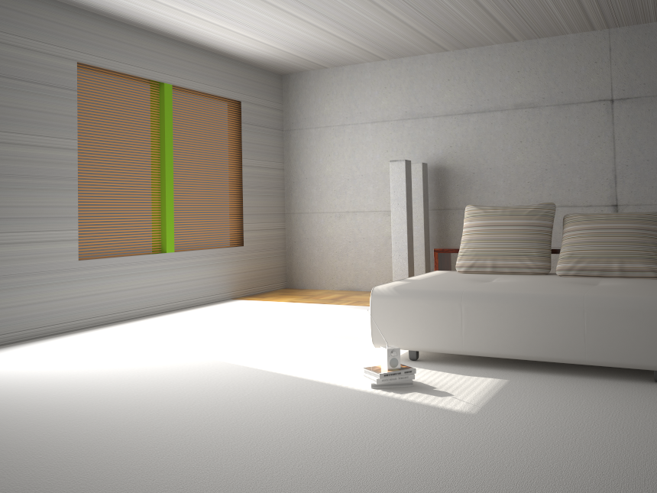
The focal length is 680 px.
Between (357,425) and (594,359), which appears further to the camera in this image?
(594,359)

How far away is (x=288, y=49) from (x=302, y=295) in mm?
3199

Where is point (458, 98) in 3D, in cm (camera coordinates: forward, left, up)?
(861, -168, 190)

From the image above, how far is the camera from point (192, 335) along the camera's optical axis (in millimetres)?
6092

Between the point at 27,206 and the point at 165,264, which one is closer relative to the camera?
the point at 27,206

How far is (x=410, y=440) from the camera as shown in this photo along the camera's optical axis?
3227 millimetres

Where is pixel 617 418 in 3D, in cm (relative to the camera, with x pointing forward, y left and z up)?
(352, -145, -85)

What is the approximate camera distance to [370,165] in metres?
9.23

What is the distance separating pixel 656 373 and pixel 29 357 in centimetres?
442

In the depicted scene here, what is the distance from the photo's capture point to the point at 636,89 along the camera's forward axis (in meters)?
7.67

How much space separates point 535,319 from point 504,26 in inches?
170

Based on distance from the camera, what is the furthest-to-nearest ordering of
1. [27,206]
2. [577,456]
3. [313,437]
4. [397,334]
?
[27,206] → [397,334] → [313,437] → [577,456]

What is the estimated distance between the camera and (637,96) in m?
7.67

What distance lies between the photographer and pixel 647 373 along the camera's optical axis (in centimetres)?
445

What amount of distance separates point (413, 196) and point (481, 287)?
3.90 meters

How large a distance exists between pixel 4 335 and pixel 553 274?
15.3ft

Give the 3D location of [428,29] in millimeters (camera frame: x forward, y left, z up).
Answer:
(7556, -1140, 2472)

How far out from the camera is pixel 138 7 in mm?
6436

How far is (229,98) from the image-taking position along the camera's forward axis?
8.63m

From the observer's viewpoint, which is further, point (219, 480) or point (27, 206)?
point (27, 206)

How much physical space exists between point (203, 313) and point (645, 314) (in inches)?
184

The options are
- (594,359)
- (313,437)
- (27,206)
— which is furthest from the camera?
(27,206)

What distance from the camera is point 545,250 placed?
18.7 feet
